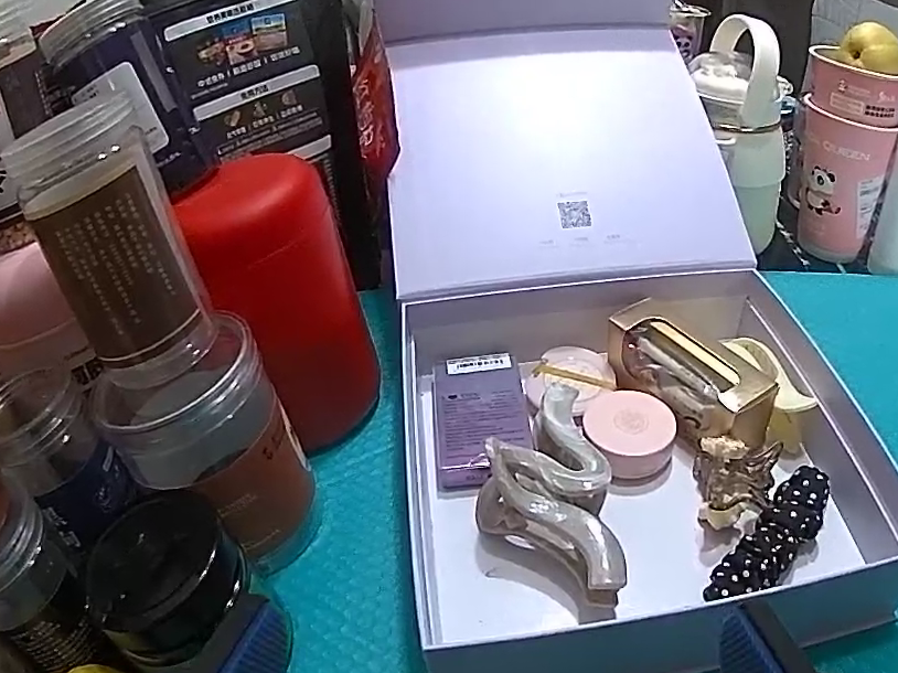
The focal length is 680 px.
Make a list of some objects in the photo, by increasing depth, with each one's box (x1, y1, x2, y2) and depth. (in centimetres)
clear plastic jar: [8, 94, 212, 368]; 21.1 cm
black lidded jar: [85, 490, 253, 671]; 23.3 cm
clear plastic jar: [90, 314, 314, 568]; 26.5 cm
red plastic canister: [174, 153, 378, 451]; 29.7 cm
pink round compact: [584, 389, 677, 481]; 34.9 cm
purple small box: [434, 352, 533, 491]; 38.2 cm

